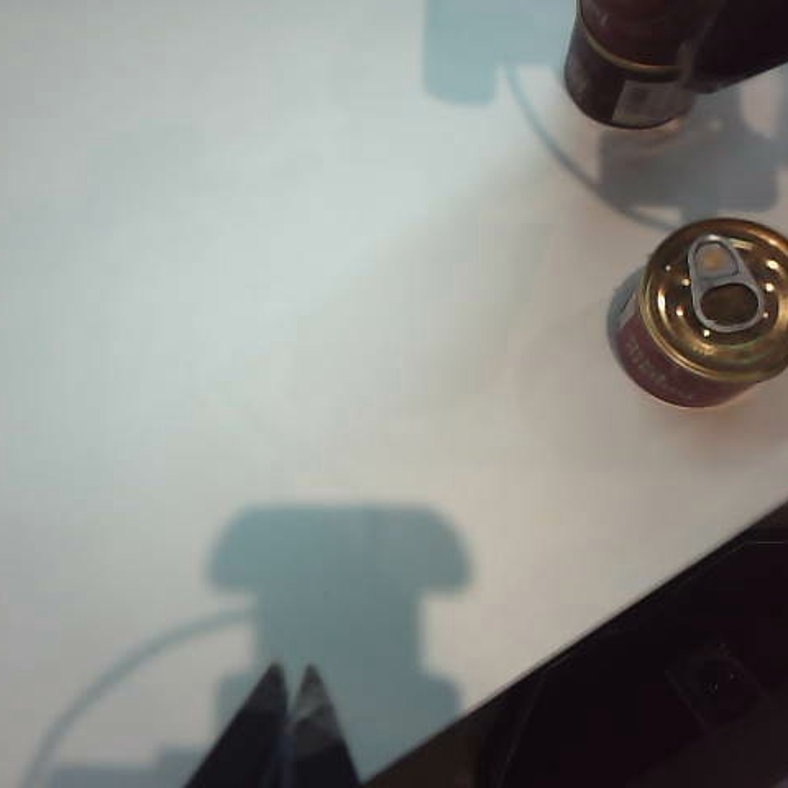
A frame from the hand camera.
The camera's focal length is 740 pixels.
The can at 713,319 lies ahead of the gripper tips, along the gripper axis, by 5.8 in.
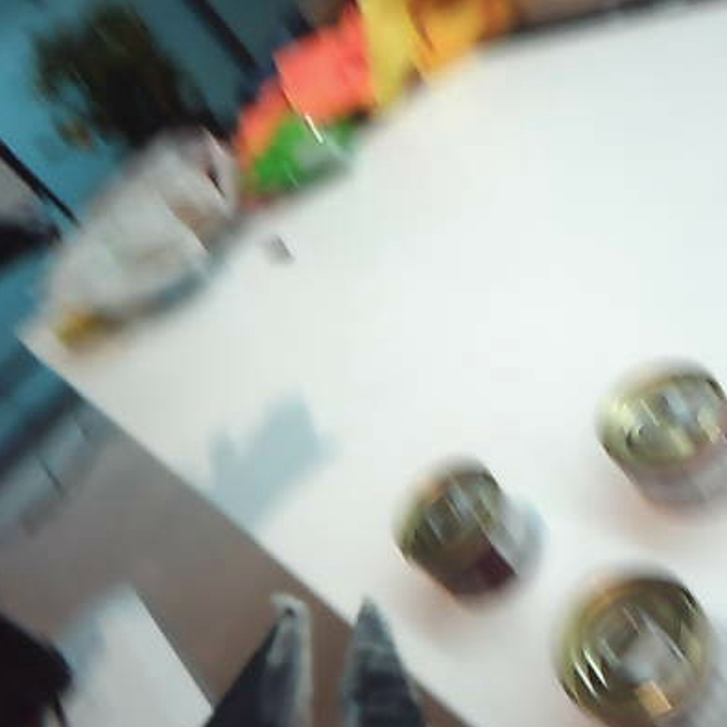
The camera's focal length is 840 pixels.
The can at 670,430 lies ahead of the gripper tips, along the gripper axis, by 8.0 in.
